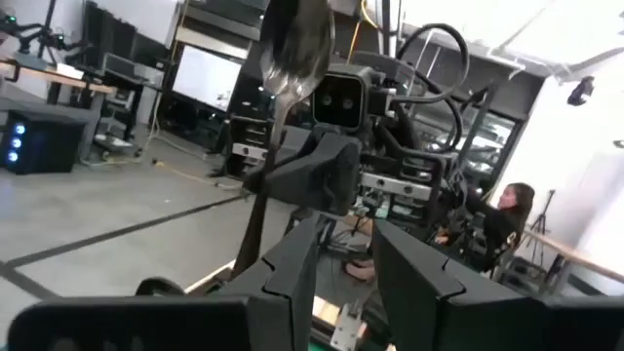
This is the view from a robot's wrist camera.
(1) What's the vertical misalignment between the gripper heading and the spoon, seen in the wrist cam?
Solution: 0.074 m up
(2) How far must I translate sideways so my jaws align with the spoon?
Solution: 0.019 m to the left
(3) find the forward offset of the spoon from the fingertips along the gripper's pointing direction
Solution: approximately 0.077 m
